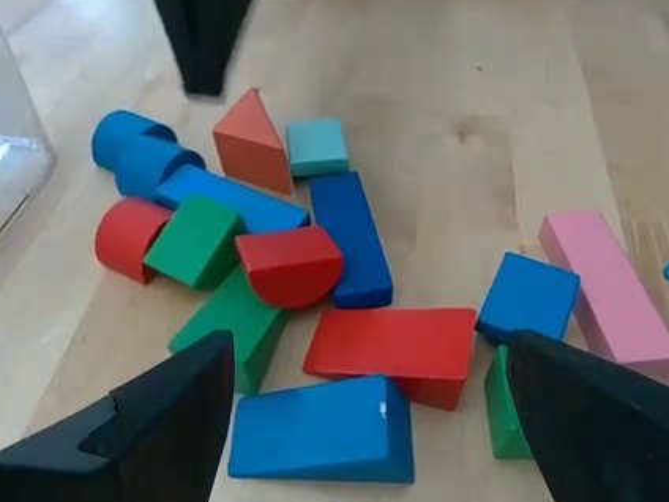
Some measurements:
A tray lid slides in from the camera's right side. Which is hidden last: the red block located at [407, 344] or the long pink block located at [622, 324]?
the red block
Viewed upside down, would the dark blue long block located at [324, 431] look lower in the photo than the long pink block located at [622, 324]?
no
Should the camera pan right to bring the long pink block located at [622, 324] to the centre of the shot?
yes
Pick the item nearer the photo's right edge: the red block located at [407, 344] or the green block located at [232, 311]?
the red block
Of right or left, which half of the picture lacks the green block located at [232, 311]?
right
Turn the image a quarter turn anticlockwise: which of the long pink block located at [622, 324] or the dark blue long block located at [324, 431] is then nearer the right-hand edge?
the dark blue long block
